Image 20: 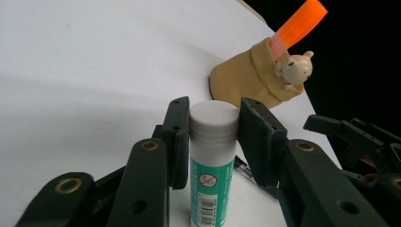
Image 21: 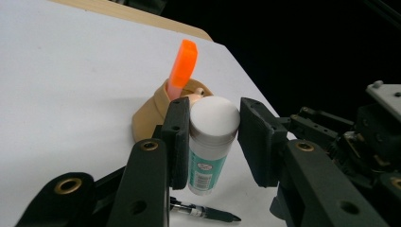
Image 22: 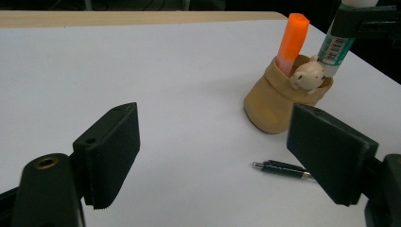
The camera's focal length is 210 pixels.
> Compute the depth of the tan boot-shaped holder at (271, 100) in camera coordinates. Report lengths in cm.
23 cm
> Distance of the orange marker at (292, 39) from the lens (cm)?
20 cm
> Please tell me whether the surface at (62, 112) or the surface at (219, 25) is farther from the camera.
The surface at (219, 25)
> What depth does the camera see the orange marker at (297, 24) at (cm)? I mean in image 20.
18 cm
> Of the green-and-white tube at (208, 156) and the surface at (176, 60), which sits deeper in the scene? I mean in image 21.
The surface at (176, 60)
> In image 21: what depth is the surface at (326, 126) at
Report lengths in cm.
22 cm
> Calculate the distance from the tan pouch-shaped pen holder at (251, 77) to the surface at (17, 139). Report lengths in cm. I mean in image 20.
18 cm
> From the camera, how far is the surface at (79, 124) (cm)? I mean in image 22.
22 cm
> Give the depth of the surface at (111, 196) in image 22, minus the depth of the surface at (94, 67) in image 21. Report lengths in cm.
-21 cm
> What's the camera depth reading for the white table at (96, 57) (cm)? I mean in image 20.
16 cm
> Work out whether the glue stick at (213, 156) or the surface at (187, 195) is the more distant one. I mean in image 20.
The surface at (187, 195)
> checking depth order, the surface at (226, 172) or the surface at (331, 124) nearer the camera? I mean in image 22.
The surface at (331, 124)
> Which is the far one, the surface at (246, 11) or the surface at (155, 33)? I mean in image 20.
The surface at (246, 11)
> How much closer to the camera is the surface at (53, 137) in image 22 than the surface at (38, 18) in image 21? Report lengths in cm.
8 cm
